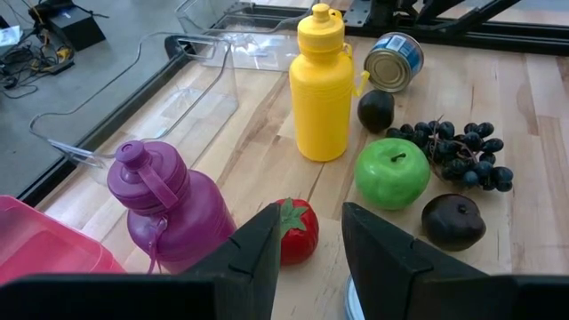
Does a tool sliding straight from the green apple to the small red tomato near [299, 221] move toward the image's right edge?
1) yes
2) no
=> 2
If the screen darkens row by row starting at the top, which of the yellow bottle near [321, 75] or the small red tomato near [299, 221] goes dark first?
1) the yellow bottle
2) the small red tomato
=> 1
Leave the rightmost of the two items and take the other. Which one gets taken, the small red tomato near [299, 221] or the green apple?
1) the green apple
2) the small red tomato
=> 2
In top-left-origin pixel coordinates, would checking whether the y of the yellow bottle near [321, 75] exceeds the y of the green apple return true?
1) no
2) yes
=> 1
